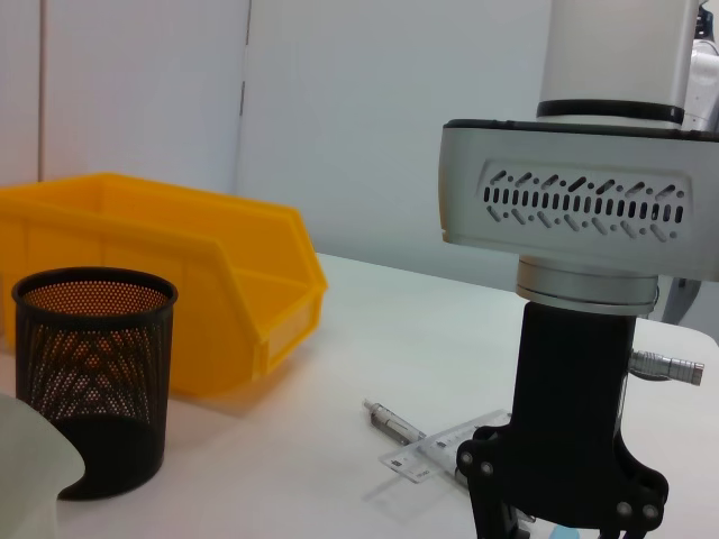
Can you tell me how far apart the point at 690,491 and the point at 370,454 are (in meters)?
0.210

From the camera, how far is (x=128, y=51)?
64.0cm

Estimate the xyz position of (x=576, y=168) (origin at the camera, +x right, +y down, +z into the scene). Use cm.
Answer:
(6.7, -3.1, 20.5)

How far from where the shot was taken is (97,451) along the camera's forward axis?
1.173 feet

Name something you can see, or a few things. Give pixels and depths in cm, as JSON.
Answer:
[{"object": "ruler", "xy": [444, 448], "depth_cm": 43.8}, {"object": "bin", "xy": [169, 292], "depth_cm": 39.1}, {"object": "pen holder", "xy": [97, 376], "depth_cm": 34.7}]

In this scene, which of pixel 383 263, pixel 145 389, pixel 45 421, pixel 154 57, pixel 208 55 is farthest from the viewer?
pixel 383 263

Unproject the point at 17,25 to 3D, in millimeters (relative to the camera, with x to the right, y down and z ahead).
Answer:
(-240, -178, 497)

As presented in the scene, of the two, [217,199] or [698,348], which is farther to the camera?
[698,348]

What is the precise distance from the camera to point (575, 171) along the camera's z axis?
0.675 ft

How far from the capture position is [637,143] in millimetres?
197

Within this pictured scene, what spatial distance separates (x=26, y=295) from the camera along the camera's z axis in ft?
1.215

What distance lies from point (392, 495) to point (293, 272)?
0.222 metres

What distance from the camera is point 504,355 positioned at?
0.634 metres

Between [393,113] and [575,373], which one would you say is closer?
[575,373]

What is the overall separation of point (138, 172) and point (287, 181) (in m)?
0.273

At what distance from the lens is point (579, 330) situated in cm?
23.3

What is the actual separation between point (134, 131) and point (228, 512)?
1.428ft

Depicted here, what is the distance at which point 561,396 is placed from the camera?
24.2cm
